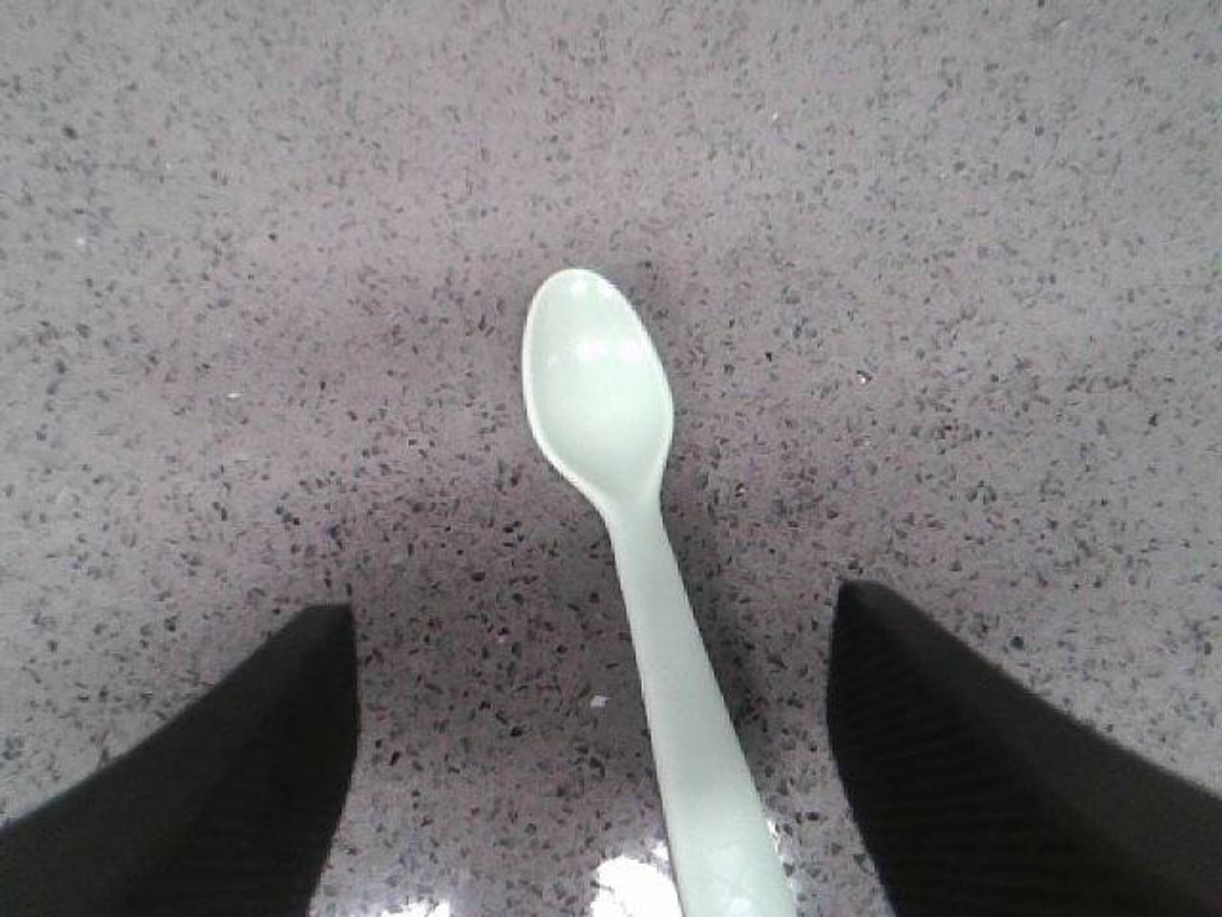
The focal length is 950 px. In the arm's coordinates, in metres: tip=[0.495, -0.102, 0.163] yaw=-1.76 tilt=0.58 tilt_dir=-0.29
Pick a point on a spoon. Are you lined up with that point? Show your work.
Spoon: pixel (640, 574)
Spot straight below the gripper: (547, 636)
Error right in the picture ≈ 0.021 m
Error up in the picture ≈ 0.015 m
Picture right, in the arm's axes = (cos(yaw), sin(yaw)) = (cos(-1.76), sin(-1.76)) = (-0.188, -0.982)
Picture up, in the arm's axes = (-sin(yaw), cos(yaw)) = (0.982, -0.188)
Move = error right · picture right + error up · picture up = 0.021 · (-0.188, -0.982) + 0.015 · (0.982, -0.188) = (0.011, -0.023) m
Goal = tip + move = (0.495, -0.102) + (0.011, -0.023) = (0.506, -0.125) m
Distance to move = √(0.011² + (-0.023)²) = 0.025 m
Lined up (within 0.02 m)? 0.025 ≥ 0.02, so no
